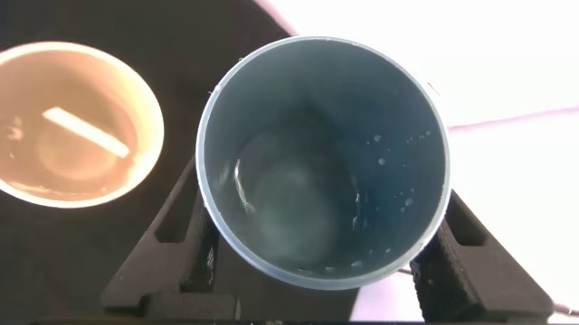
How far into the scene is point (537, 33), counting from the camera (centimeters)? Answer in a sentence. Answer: The camera is 28.6 centimeters from point (537, 33).
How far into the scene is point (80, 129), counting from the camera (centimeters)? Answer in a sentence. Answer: The camera is 21.6 centimeters from point (80, 129).
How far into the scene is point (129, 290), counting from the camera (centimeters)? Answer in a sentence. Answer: The camera is 6.5 centimeters from point (129, 290).
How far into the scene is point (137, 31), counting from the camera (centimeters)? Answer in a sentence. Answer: The camera is 25.6 centimeters from point (137, 31).
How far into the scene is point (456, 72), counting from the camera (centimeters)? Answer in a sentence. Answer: The camera is 35.0 centimeters from point (456, 72).
